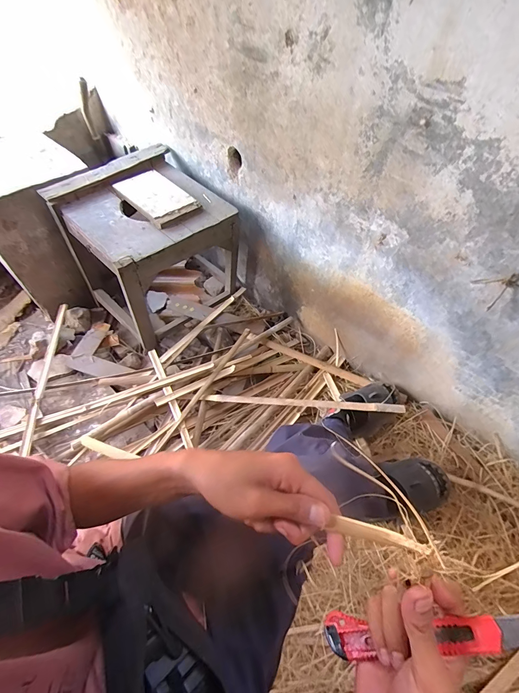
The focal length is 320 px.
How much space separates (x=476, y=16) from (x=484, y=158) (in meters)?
0.195

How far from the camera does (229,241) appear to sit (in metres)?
1.060

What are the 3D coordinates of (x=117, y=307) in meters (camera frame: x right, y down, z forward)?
(-0.551, -0.152, 1.246)

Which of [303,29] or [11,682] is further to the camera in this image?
[303,29]

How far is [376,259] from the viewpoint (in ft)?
2.732

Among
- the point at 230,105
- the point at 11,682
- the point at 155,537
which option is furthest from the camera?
the point at 230,105

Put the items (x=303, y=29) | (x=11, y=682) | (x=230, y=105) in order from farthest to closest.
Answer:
(x=230, y=105) → (x=303, y=29) → (x=11, y=682)

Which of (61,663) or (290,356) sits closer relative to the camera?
(61,663)

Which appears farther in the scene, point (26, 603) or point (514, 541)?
point (514, 541)

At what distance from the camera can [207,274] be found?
1403 millimetres

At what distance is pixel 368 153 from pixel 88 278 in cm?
101.2

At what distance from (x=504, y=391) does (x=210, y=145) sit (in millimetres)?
1090

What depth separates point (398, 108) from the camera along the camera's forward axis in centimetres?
60.2

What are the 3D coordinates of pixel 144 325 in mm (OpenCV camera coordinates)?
(-364, -65, 1021)

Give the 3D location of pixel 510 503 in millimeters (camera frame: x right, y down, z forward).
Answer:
(665, 416, 852)

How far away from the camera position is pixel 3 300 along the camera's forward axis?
1265 millimetres

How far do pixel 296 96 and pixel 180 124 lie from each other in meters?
0.490

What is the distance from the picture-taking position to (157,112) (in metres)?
1.108

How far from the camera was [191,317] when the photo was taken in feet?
4.001

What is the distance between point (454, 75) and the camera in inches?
20.70

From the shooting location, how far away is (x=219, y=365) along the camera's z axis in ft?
3.484

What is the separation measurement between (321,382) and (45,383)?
35.91 inches

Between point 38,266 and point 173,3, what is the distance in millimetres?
868
